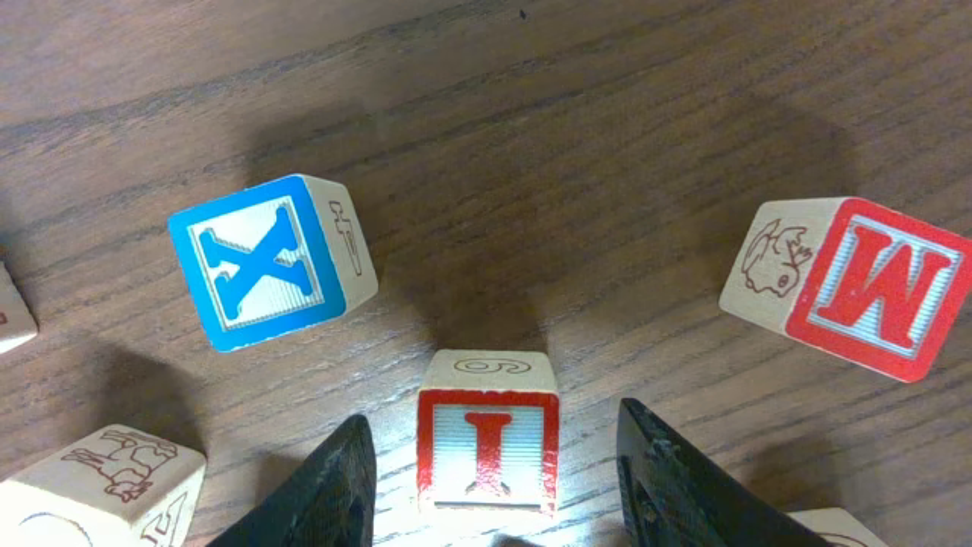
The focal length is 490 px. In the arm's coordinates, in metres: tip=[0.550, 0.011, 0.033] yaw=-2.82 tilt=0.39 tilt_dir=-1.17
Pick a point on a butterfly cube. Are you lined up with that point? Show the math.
Butterfly cube: pixel (488, 394)
Going straight down, the gripper lands at: (481, 440)
Offset right in the picture ≈ 0.001 m
Offset up in the picture ≈ 0.010 m
Picture right, in the arm's axes = (cos(yaw), sin(yaw)) = (cos(-2.82), sin(-2.82)) = (-0.949, -0.316)
Picture up, in the arm's axes = (-sin(yaw), cos(yaw)) = (0.316, -0.949)
Move = offset right · picture right + offset up · picture up = 0.001 · (-0.949, -0.316) + 0.010 · (0.316, -0.949) = (0.002, -0.010) m
New position = tip + move = (0.550, 0.011) + (0.002, -0.010) = (0.552, 0.001) m
Length of the move = √(0.002² + (-0.010)²) = 0.010 m
Lined up (within 0.02 m)? 0.010 < 0.02, so yes
